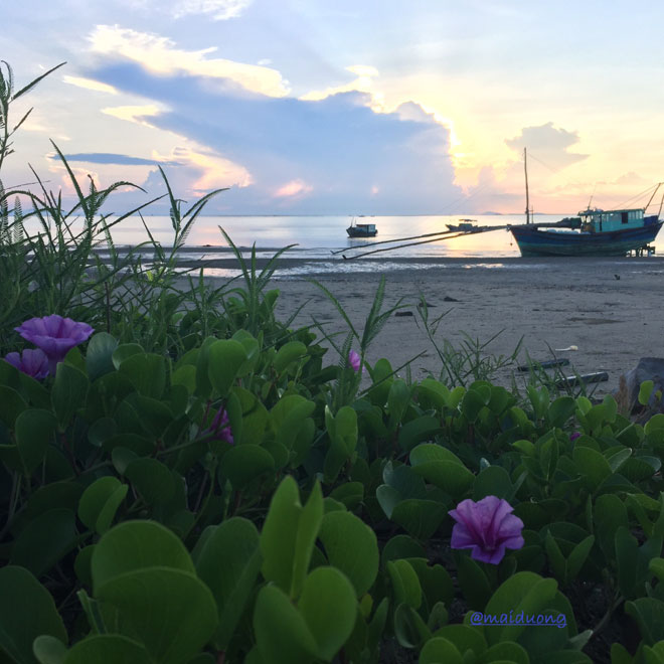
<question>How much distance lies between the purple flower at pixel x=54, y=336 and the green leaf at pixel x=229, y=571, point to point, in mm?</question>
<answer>201 mm</answer>
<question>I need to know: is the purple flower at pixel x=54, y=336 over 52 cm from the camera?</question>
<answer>Yes</answer>
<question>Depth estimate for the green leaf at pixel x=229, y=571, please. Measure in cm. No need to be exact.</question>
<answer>61 cm</answer>
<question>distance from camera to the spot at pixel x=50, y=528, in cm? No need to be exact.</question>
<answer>63 cm</answer>
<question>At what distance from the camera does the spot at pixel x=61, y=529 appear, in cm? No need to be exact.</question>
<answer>63 cm</answer>
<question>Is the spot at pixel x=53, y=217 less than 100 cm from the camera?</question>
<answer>Yes</answer>
